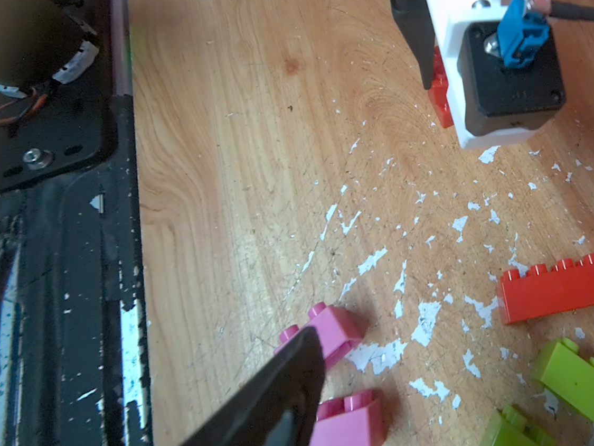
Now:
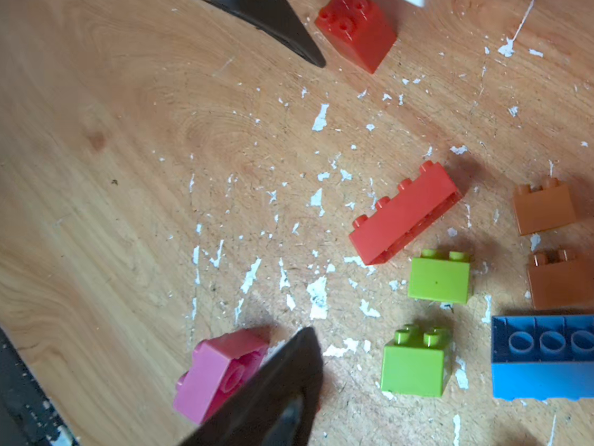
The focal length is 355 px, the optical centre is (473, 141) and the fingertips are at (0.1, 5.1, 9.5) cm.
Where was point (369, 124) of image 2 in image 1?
[532, 182]
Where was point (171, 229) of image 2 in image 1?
[319, 175]
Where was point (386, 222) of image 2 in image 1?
[539, 290]
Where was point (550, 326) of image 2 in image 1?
out of view
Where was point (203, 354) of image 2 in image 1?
[323, 318]
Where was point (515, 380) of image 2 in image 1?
out of view
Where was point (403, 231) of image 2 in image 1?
[553, 309]
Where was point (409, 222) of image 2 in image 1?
[562, 304]
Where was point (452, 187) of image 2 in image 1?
out of view
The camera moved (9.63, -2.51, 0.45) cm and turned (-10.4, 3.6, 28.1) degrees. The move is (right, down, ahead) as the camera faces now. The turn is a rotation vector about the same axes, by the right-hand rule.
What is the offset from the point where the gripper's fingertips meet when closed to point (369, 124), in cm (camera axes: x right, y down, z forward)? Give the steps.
In image 1: (532, 182)
Lens distortion: small
With the camera's turn undone = (532, 182) rotated by (10.4, -3.6, -28.1) degrees = (507, 93)
Shift in x = 507 - 369 = 138 px
Pixels from centre = 507 - 473 = 34 px
Depth = (focal length · move right - pixels from centre · move ahead) / shift = (355 · 9.63 - 34 · 0.45) / 138 = (3418.65 - 15.3) / 138 = 3403.35 / 138 = 24.7 cm
Right of the camera = (x - centre x) · depth / focal length = (369 - 473) · 24.7 / 355 = -7.2 cm
Down from the camera = (y - centre y) · depth / focal length = (124 - 141) · 24.7 / 355 = -1.2 cm
From the fingertips = (right, down, depth) - fingertips = (-7.2, -1.2, 24.7) - (0.1, 5.1, 9.5) = (-7.3, -6.3, 15.2) cm
Between the fingers? no
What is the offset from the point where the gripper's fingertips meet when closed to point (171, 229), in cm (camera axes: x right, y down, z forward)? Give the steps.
In image 1: (319, 175)
Lens distortion: small
With the camera's turn undone = (319, 175) rotated by (10.4, -3.6, -28.1) degrees = (315, 188)
Shift in x = 315 - 171 = 144 px
Pixels from centre = 315 - 473 = -158 px
Depth = (focal length · move right - pixels from centre · move ahead) / shift = (355 · 9.63 - (-158) · 0.45) / 144 = (3418.65 - (-71.1)) / 144 = 3489.75 / 144 = 24.2 cm
Right of the camera ≈ -20.6 cm
Down from the camera ≈ 5.6 cm
From the fingertips = (right, down, depth) - fingertips = (-20.6, 5.6, 24.2) - (0.1, 5.1, 9.5) = (-20.7, 0.5, 14.7) cm
Between the fingers? no
